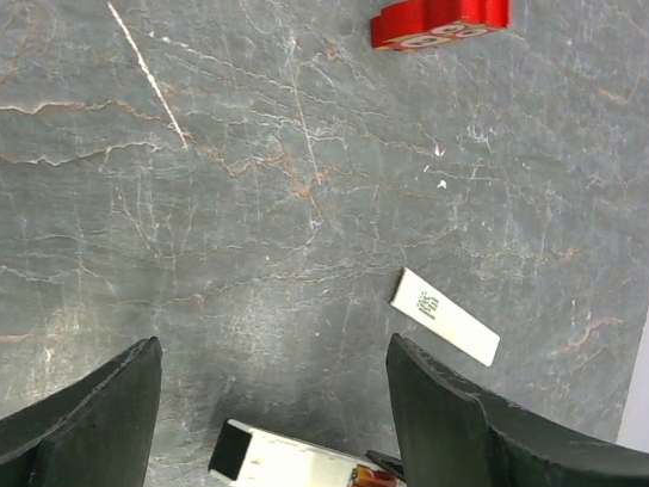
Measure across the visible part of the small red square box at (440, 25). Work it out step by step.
True span ≈ 7.7 cm
Endpoints: (371, 25), (507, 25)
Span in pixels = 507 - 371 = 136 px
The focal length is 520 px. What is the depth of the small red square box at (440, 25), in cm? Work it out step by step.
Distance = focal length · true span / span in pixels = 520 · 7.7 / 136 = 29.4 cm
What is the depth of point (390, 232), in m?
0.354
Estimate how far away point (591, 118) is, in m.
0.520
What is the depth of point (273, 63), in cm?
28.0
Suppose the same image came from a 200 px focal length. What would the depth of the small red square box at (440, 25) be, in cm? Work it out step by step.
Distance = focal length · true span / span in pixels = 200 · 7.7 / 136 = 11.3 cm
